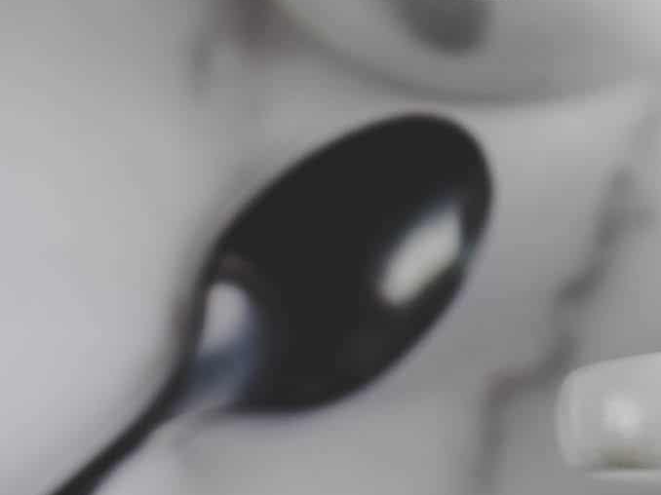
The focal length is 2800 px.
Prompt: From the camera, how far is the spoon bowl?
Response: approx. 17.0 in

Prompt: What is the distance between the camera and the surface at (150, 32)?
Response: approx. 17.8 in

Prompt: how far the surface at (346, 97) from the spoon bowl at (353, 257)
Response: approx. 1.2 in

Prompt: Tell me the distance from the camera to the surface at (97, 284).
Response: approx. 17.5 in

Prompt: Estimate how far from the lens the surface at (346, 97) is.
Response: approx. 17.7 in

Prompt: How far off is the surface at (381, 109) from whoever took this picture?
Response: approx. 17.7 in

